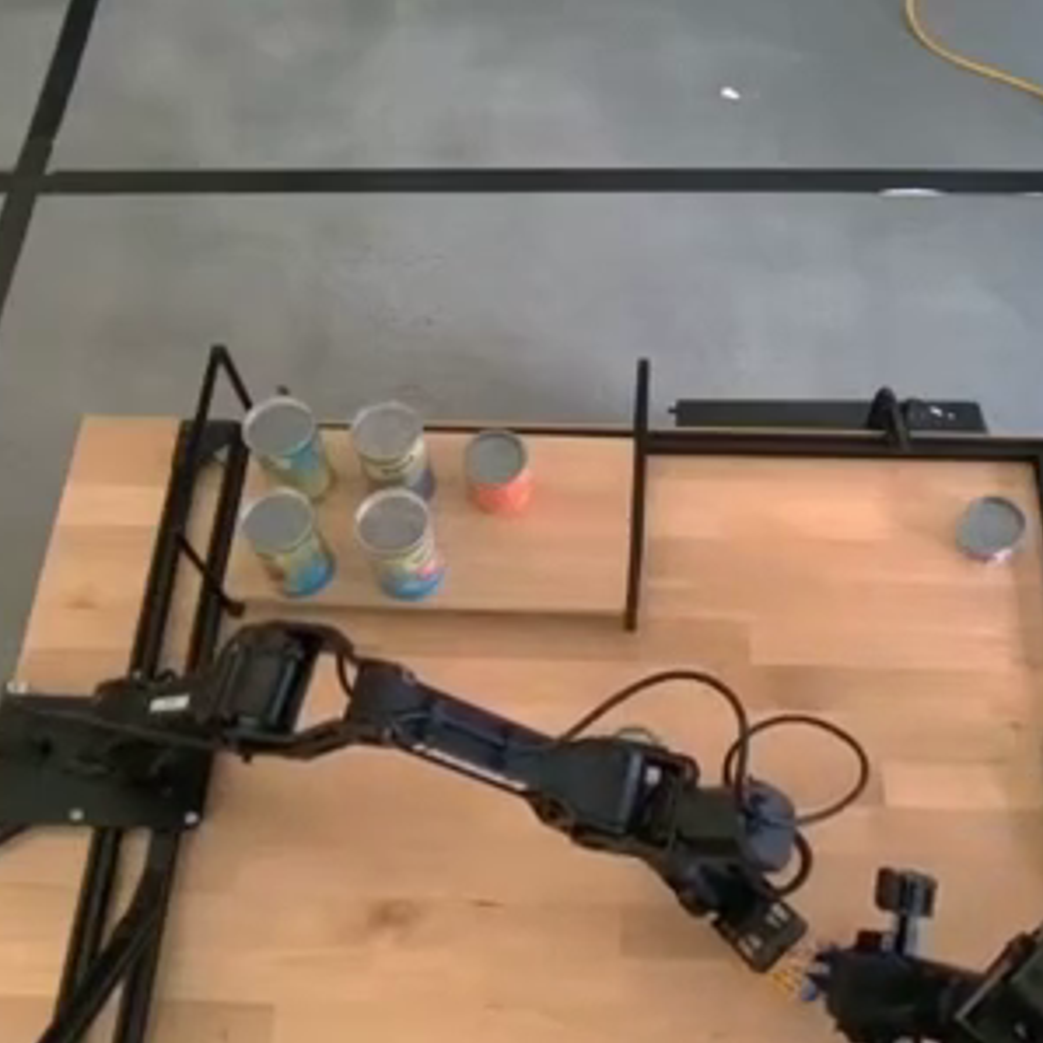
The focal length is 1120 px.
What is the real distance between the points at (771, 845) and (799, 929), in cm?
9.2
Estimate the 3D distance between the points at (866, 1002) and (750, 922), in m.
0.111
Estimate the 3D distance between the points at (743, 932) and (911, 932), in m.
0.129
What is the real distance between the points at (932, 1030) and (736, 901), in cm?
17.7
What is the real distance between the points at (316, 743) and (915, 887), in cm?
46.0
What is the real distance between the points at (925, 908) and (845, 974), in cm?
10.3
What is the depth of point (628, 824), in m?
0.793
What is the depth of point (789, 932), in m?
0.849
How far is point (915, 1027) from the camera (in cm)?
80.3
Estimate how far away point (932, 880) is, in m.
0.869
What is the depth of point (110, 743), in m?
0.888
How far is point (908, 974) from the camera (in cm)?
80.6
